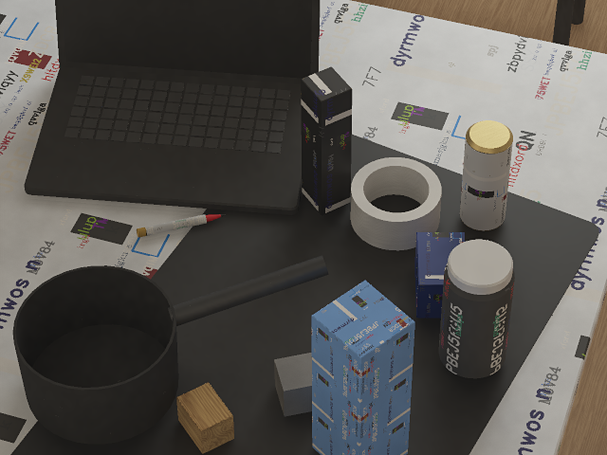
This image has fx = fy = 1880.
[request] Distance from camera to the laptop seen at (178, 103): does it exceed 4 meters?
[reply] No.
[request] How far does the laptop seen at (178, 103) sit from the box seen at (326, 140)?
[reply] Roughly 0.27 meters in a straight line.
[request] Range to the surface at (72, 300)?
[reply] 2.04 meters, roughly.
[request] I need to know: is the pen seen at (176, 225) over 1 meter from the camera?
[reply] Yes.
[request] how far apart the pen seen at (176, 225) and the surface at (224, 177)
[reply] Around 0.09 meters, point to point.
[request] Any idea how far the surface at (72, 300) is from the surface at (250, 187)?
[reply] I'd say 0.29 meters.
